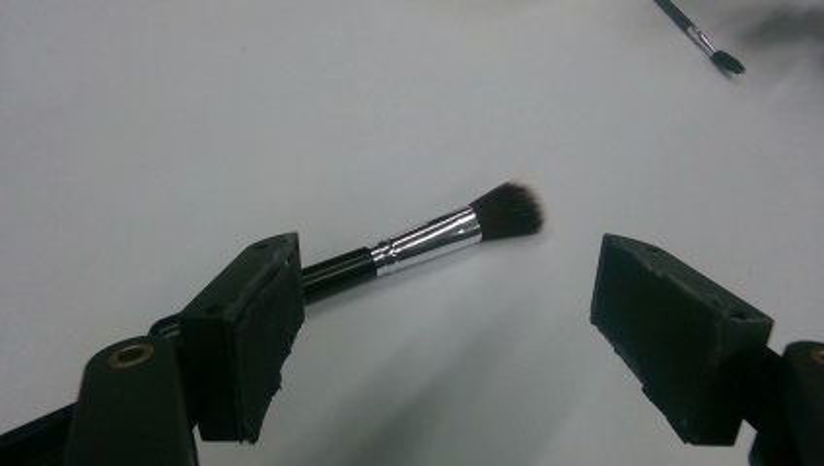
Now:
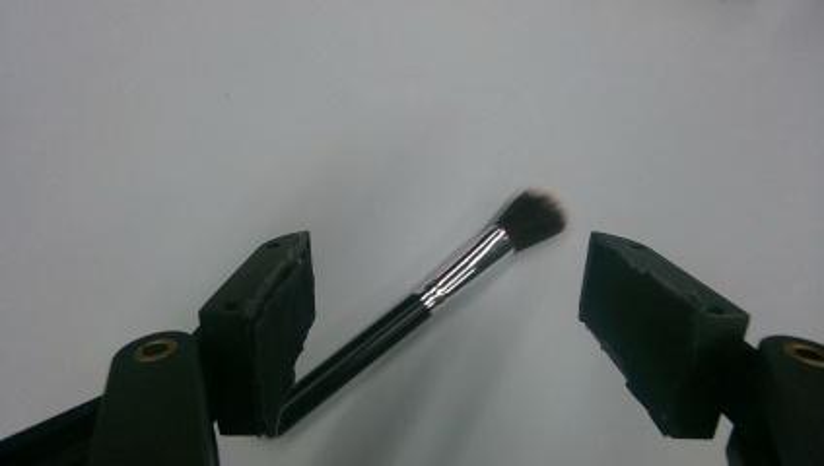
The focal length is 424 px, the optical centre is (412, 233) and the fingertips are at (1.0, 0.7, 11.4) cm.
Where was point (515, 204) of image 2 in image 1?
[492, 192]
